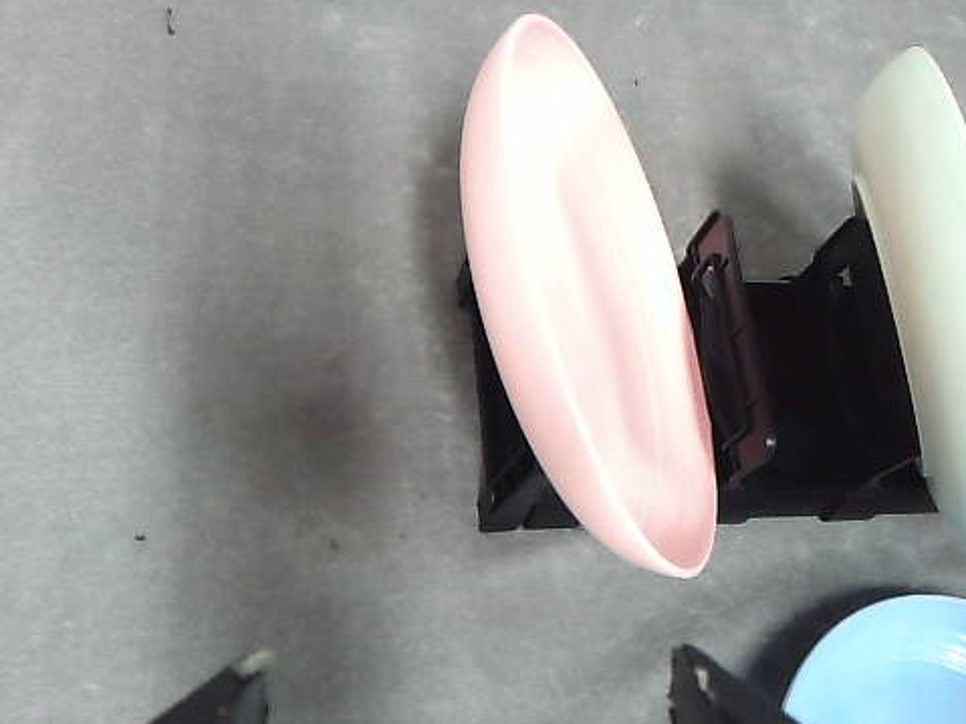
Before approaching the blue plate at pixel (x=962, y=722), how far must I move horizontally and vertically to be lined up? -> Right: 21.2 centimeters, down: 17.6 centimeters
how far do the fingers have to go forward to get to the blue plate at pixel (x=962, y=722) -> 22.9 centimeters
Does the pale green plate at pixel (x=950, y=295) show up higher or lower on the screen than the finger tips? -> Higher
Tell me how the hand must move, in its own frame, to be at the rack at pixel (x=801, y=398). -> Right: 15.1 centimeters, down: 5.1 centimeters, forward: 30.1 centimeters
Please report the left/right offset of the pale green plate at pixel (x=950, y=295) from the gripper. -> Right: 14.8 centimeters
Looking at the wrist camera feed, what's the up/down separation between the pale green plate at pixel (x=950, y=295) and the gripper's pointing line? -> Up: 1.8 centimeters
